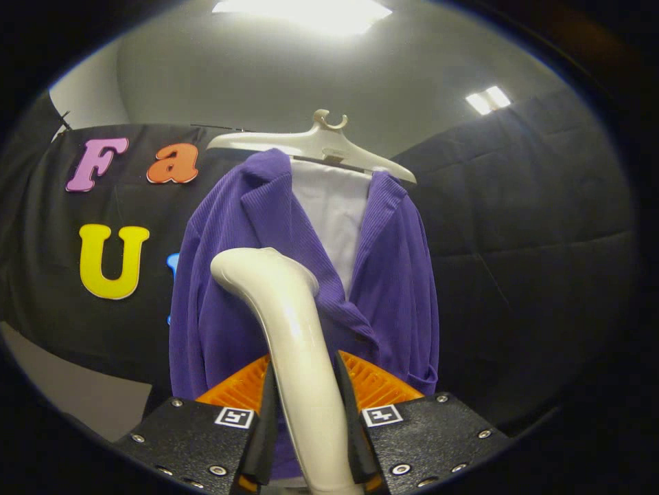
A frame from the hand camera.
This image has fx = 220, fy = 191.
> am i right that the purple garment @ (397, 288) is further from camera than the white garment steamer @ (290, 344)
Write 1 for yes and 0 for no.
1
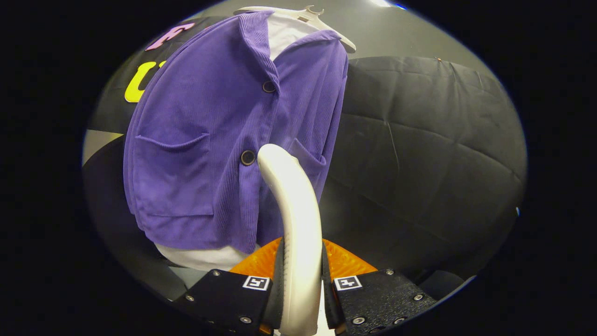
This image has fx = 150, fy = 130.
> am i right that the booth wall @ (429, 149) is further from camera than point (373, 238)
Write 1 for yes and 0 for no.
0
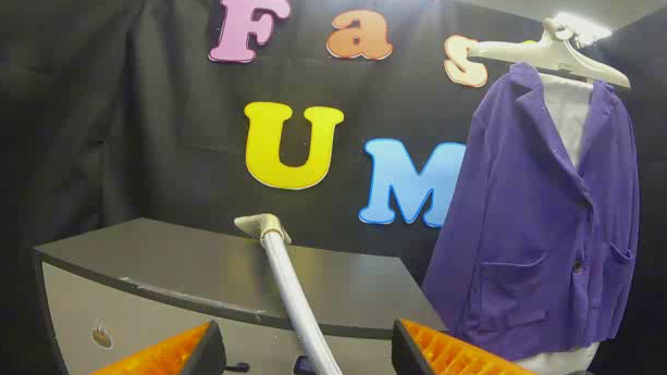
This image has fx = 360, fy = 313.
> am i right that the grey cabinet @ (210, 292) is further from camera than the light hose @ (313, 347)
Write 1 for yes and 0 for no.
1
